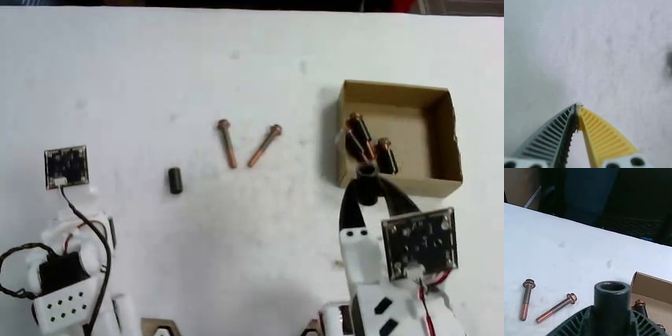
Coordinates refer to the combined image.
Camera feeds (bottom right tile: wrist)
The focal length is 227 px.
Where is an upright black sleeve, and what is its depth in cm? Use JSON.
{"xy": [611, 302], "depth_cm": 12.2}
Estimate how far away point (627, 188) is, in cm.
63.6
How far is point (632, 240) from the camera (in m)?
0.550
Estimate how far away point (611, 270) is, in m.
0.465
